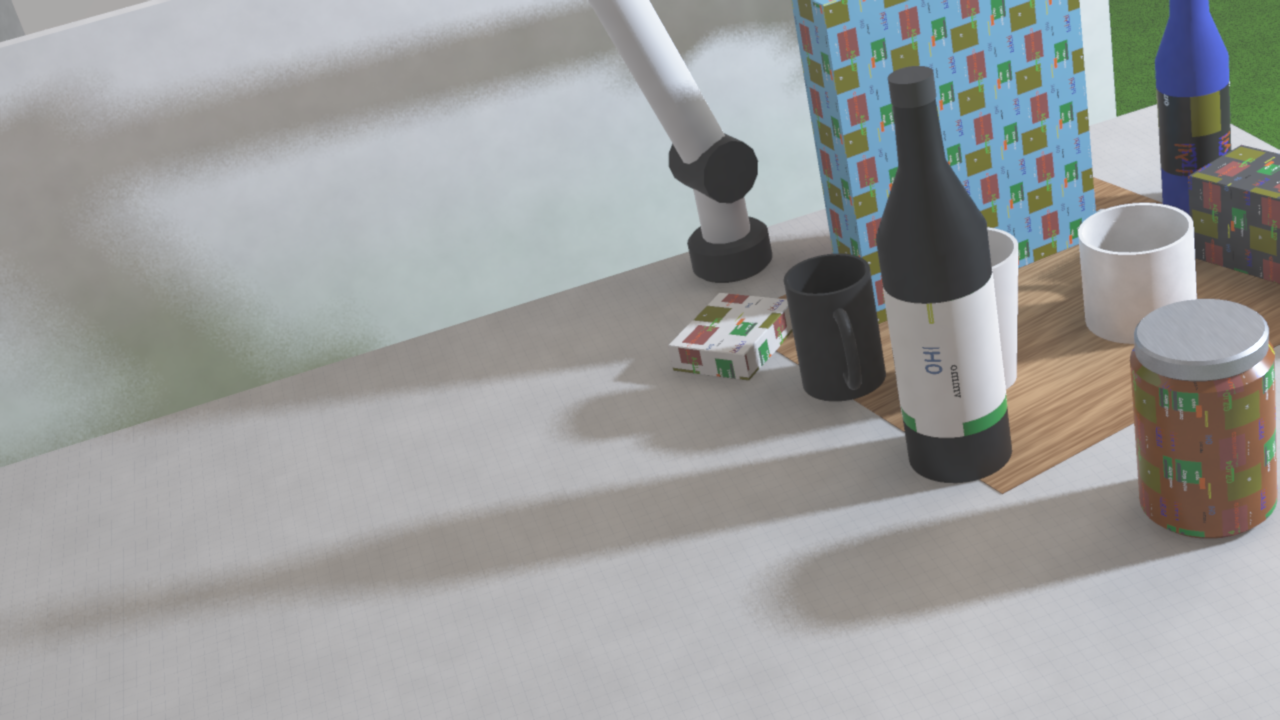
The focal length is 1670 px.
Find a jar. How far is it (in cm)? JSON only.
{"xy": [1205, 418], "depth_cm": 104.6}
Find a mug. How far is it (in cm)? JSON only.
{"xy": [1136, 274], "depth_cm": 128.7}
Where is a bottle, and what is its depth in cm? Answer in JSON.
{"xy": [940, 300], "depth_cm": 113.3}
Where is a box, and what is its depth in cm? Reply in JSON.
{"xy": [732, 336], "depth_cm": 140.7}
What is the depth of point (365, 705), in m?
1.13
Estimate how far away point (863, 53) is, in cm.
131.5
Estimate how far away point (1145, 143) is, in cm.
162.4
